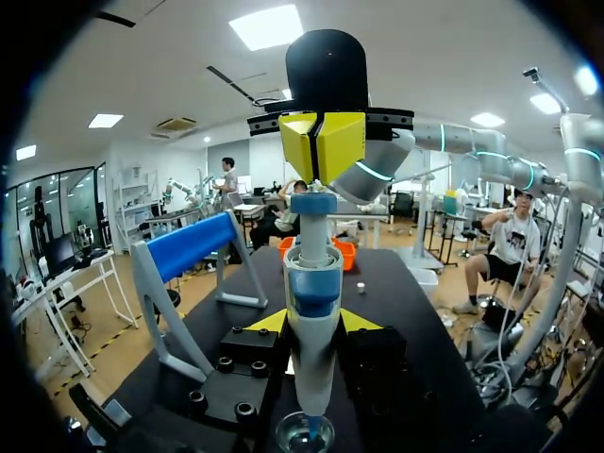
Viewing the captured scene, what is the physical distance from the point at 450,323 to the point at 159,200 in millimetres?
5896

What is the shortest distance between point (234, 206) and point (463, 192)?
4.544m

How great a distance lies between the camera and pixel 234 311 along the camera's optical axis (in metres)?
0.500

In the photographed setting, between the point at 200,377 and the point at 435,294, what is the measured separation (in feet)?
7.063

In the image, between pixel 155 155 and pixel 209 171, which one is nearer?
pixel 155 155

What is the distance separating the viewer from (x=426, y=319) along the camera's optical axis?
0.430m

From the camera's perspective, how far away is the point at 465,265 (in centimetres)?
146.6

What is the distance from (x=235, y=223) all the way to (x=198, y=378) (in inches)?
14.56

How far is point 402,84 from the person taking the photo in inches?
83.78

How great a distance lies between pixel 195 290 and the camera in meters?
1.984

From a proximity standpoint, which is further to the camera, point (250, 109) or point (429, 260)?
point (250, 109)

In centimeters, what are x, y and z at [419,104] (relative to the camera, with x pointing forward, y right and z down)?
(273.4, 200.9, -245.2)

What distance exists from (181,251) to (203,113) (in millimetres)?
3989

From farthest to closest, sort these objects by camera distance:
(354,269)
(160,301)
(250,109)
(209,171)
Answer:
(209,171), (250,109), (354,269), (160,301)

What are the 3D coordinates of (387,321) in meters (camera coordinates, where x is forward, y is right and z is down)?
(0.449, 0.192, 0.216)

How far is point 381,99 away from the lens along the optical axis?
2840 mm

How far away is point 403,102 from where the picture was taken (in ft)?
9.180

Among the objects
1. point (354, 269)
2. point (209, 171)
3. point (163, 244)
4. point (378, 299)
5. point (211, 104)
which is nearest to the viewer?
point (163, 244)

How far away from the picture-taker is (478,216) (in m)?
2.961

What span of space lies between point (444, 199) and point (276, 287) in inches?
108.86

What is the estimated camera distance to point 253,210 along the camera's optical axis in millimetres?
2639

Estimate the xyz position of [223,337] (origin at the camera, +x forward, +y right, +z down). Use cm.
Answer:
(40.0, -21.0, 24.2)

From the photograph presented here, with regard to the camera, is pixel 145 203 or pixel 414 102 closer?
pixel 414 102
